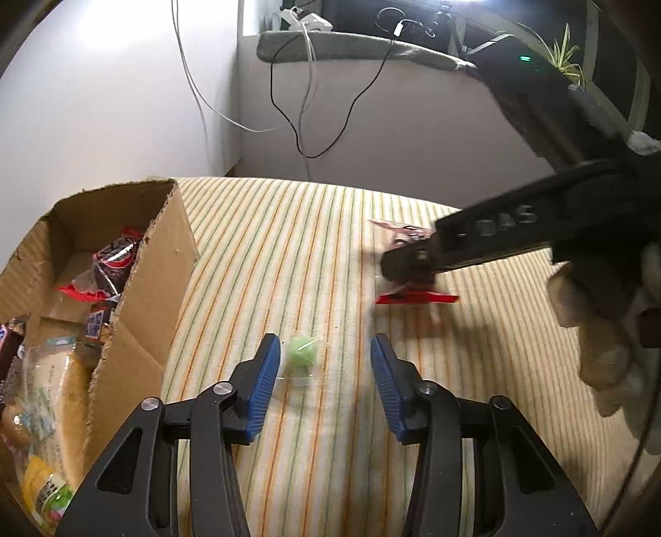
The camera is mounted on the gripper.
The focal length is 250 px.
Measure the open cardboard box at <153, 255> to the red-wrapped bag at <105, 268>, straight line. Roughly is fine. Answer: The straight-line distance between the open cardboard box at <153, 255> and the red-wrapped bag at <105, 268> is 50 millimeters.
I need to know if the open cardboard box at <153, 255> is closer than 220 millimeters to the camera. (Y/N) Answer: Y.
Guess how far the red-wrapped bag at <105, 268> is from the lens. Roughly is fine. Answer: The camera's distance to the red-wrapped bag at <105, 268> comes out to 112 millimeters.
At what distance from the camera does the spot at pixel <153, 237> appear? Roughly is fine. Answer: The spot at pixel <153, 237> sits 103 millimeters from the camera.
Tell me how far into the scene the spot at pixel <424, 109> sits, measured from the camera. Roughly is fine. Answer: Measured from the camera, the spot at pixel <424, 109> is 423 millimeters away.
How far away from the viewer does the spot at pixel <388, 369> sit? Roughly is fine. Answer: The distance between the lens and the spot at pixel <388, 369> is 88 millimeters.
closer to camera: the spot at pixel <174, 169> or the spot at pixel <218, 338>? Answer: Depth-wise, of the spot at pixel <174, 169> and the spot at pixel <218, 338>, the nearer is the spot at pixel <218, 338>.
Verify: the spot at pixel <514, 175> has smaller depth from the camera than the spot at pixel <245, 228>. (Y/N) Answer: N.
